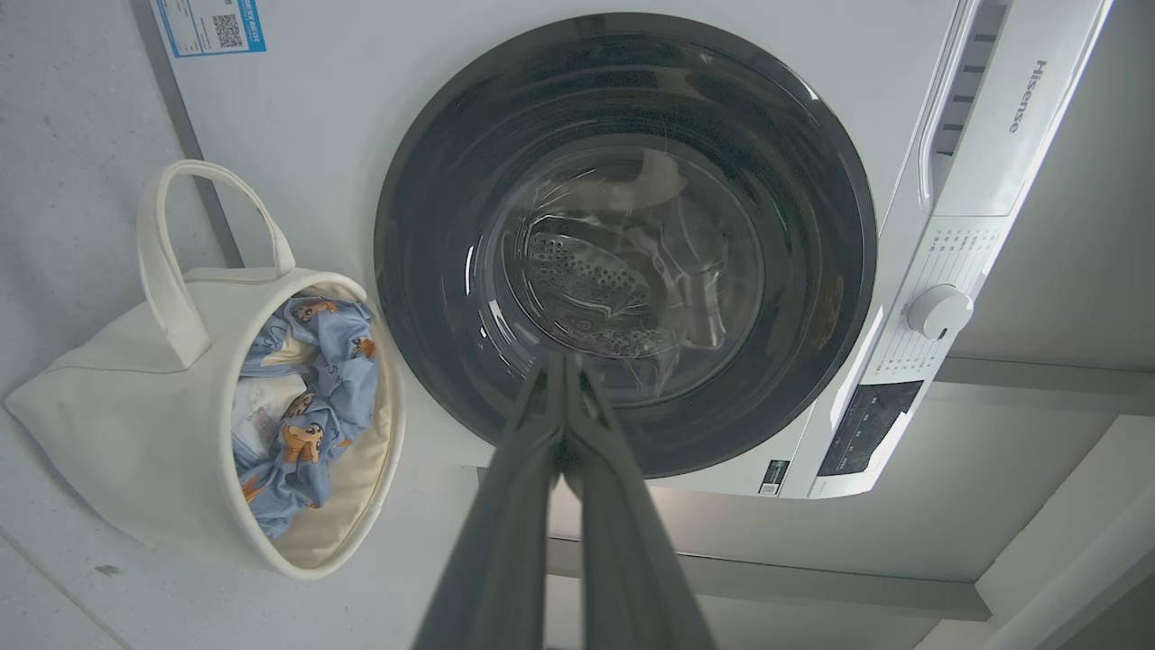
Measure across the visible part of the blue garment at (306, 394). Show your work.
True size ≈ 20.9 cm
Endpoints: (297, 511), (315, 297)
Apparent size = √((315 − 297)² + (511 − 297)²) = 215 px
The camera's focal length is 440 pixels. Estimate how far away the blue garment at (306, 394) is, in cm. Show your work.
Depth = focal length × true size ÷ apparent size = 440 × 20.9 ÷ 215 = 42.8 cm
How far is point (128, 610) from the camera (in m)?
0.430
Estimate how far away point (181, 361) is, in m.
0.308
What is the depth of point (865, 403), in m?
0.522
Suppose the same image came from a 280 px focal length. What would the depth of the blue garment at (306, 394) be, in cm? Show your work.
Depth = focal length × true size ÷ apparent size = 280 × 20.9 ÷ 215 = 27.2 cm
